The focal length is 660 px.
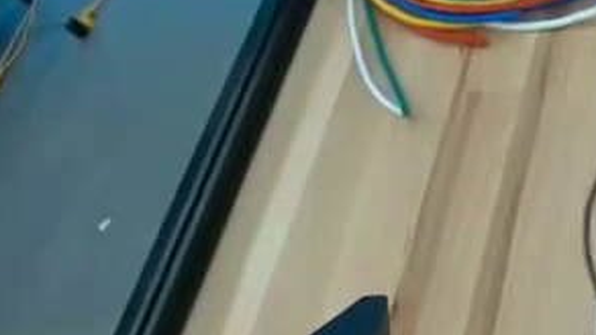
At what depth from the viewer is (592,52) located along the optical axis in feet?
1.114

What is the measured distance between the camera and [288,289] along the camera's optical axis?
0.381 metres

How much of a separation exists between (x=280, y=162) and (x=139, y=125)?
184.2cm

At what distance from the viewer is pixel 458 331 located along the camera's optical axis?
0.305 meters

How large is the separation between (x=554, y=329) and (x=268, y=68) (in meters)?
0.280

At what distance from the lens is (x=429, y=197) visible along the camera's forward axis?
35.5 cm

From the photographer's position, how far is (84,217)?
83.52 inches

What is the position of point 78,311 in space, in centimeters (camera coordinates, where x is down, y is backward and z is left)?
(39.4, -190.0, 58.1)

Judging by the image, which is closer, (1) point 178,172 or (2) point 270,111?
(2) point 270,111

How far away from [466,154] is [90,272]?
69.25 inches

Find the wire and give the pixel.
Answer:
[590,219]

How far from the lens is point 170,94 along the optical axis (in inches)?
86.98

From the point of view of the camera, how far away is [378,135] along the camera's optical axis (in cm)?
40.2

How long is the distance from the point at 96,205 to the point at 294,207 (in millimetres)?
1805

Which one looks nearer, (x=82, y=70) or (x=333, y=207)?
(x=333, y=207)

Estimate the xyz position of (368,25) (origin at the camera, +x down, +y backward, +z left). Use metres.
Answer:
(-0.096, -0.457, -0.050)

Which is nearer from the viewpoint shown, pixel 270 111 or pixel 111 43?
pixel 270 111

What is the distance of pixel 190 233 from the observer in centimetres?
43.0
